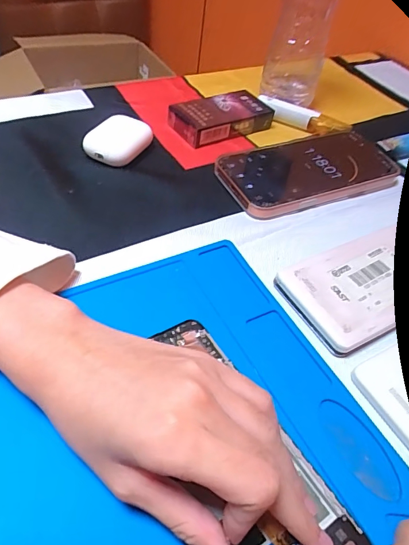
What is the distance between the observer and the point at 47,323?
206 millimetres

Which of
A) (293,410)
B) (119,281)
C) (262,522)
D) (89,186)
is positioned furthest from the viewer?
(89,186)

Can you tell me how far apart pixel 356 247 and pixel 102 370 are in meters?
0.218

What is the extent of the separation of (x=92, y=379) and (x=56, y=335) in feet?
0.109

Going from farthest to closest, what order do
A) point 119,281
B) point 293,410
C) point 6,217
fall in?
point 6,217 → point 119,281 → point 293,410

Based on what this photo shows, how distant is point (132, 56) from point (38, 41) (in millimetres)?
220

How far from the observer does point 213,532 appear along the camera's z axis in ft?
0.565

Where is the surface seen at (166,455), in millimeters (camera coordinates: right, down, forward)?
(-14, 66, 152)

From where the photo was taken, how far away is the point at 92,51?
100.1cm

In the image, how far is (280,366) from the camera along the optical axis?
254 mm

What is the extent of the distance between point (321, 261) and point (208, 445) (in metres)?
0.185

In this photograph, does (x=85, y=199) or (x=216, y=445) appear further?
(x=85, y=199)

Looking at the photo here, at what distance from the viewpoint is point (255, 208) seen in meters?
0.342

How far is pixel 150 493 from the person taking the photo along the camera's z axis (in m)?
0.175

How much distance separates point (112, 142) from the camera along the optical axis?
0.362m

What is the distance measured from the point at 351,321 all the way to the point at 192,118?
9.71 inches

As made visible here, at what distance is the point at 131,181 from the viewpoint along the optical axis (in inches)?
13.97

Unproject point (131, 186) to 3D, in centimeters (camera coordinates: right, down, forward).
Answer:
(-6.1, -7.2, 35.0)

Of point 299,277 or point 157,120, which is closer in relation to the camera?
point 299,277

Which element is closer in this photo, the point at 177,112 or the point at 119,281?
the point at 119,281

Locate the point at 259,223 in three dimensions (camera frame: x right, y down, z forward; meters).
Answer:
(0.045, -0.040, 0.341)

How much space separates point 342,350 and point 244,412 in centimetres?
10.3

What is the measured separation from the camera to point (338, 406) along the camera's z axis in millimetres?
240
